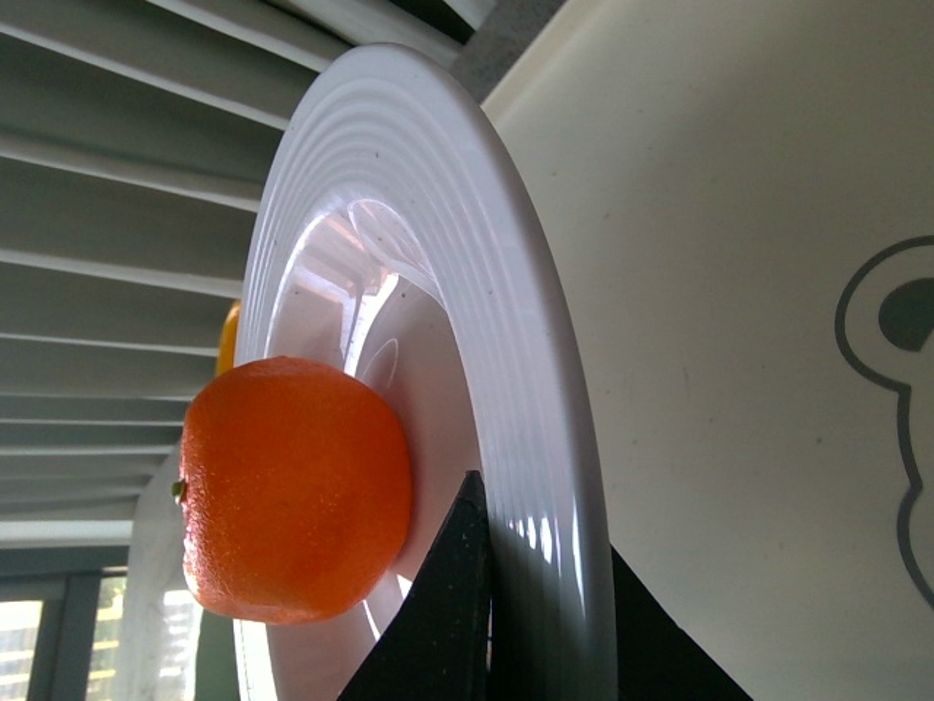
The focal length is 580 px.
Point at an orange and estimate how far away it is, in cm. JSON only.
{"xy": [296, 482], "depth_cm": 13.6}
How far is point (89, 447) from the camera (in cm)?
89.6
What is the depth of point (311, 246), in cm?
17.8
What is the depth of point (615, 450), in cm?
19.3
